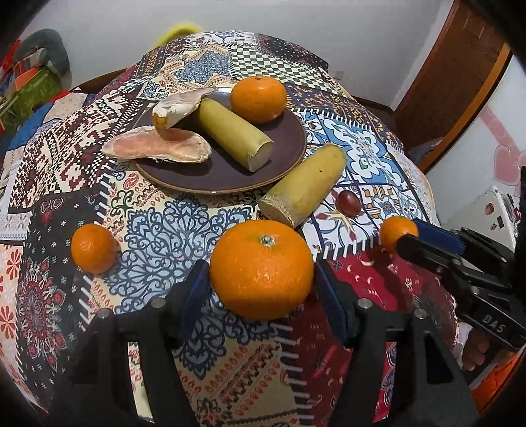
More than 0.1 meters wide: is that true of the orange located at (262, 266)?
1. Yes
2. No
2.
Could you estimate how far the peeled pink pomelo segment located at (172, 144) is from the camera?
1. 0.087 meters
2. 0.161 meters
2.
